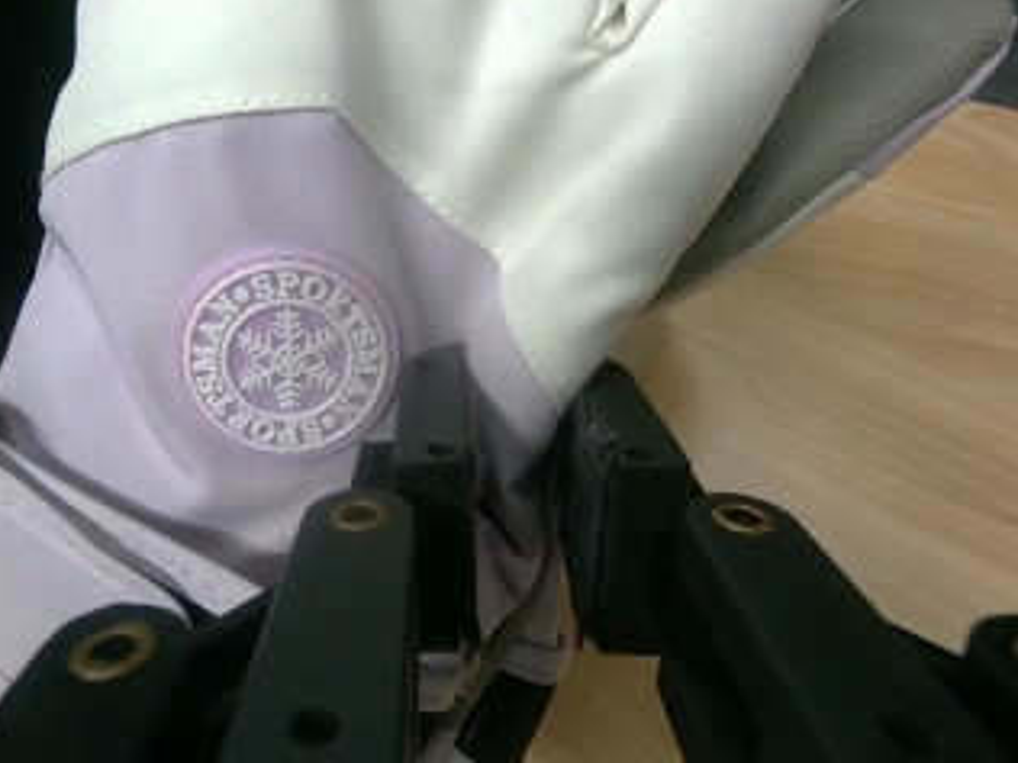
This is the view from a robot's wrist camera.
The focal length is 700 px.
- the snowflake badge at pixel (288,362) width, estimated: 3 centimeters
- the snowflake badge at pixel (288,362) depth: 9 centimeters
